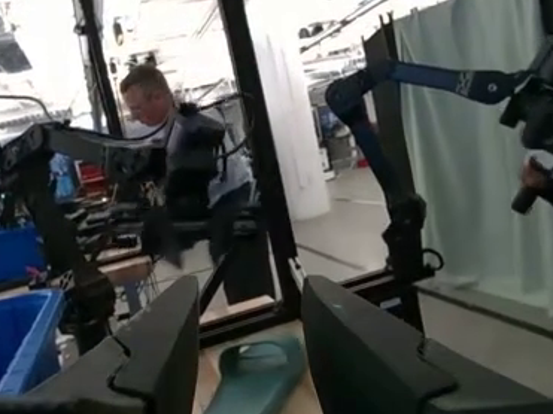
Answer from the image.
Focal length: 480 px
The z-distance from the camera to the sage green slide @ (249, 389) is 25 inches.
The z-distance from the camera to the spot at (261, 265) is 38 inches.
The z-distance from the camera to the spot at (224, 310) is 37 inches.
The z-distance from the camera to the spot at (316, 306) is 4 inches.
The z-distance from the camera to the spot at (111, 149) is 30 inches.
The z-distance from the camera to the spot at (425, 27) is 134 inches.
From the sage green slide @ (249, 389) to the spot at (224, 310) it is 13 inches.
